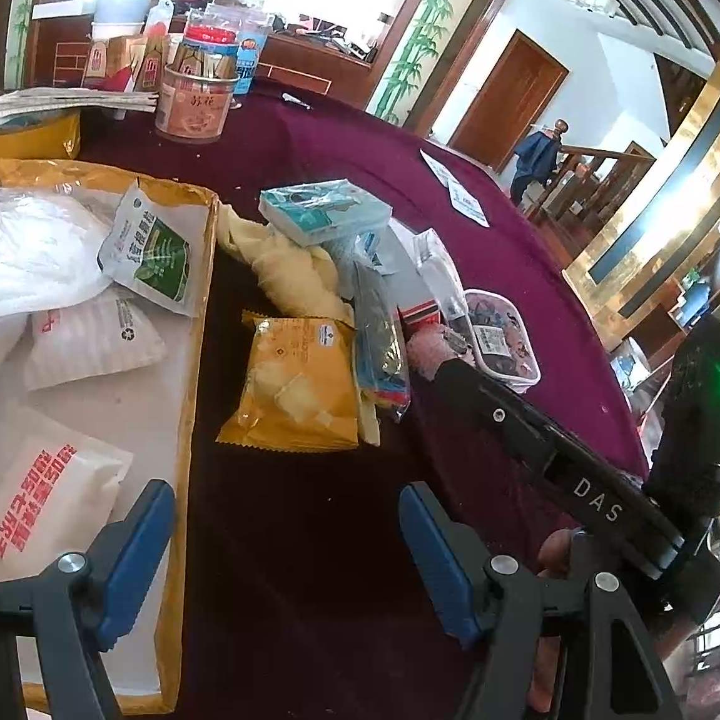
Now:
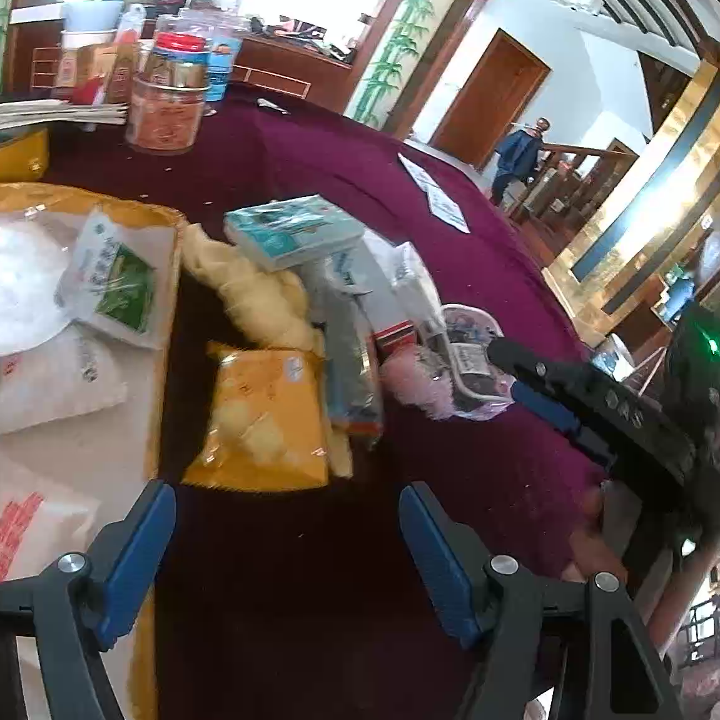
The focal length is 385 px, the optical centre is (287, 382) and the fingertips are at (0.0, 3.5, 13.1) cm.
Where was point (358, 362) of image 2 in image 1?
[386, 334]
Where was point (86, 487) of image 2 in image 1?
[120, 441]
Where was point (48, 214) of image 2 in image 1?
[83, 190]
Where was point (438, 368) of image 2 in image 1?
[462, 346]
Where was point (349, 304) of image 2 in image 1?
[378, 280]
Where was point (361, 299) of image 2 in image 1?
[388, 279]
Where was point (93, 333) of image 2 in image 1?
[131, 297]
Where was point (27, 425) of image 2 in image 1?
[63, 380]
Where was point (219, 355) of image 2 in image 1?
[254, 322]
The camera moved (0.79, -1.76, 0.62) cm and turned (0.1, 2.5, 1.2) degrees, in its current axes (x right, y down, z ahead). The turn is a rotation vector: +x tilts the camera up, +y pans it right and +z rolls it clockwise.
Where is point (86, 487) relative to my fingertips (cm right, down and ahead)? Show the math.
In image 1: (120, 441)
Lens distortion: too large to triangulate
Depth by eye ≈ 14.8 cm
Right of the camera ≈ -8.8 cm
Down from the camera ≈ 4.6 cm
Offset = (right, down, depth) - fingertips = (-8.8, 4.6, 14.8) - (0.0, 3.5, 13.1) = (-8.8, 1.1, 1.7) cm
Between the fingers? no
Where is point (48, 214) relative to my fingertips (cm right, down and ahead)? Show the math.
In image 1: (83, 190)
Lens distortion: too large to triangulate
Depth by eye ≈ 20.8 cm
Right of the camera ≈ -16.4 cm
Down from the camera ≈ -11.6 cm
Offset = (right, down, depth) - fingertips = (-16.4, -11.6, 20.8) - (0.0, 3.5, 13.1) = (-16.4, -15.1, 7.7) cm
Between the fingers? no
